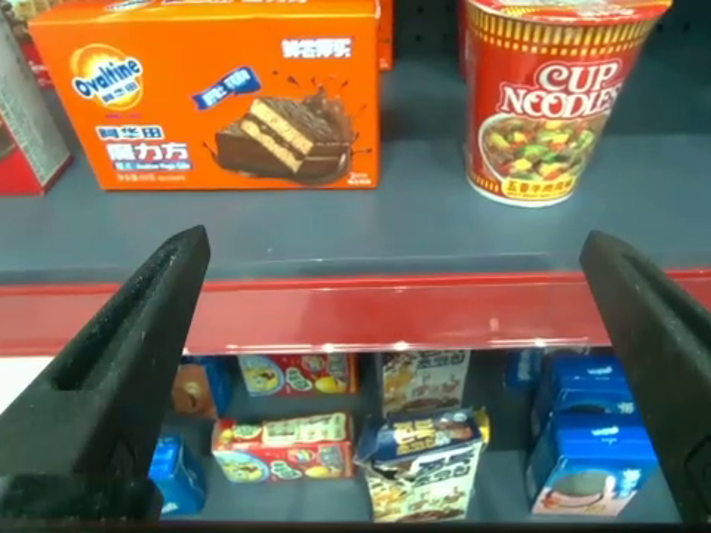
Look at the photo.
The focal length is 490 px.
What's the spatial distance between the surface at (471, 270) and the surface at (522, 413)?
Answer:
About 42.8 centimeters
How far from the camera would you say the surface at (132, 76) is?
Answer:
About 24.0 centimeters
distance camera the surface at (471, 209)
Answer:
About 26.6 centimeters
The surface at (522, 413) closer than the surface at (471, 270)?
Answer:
No
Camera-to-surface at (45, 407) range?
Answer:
About 7.2 centimeters
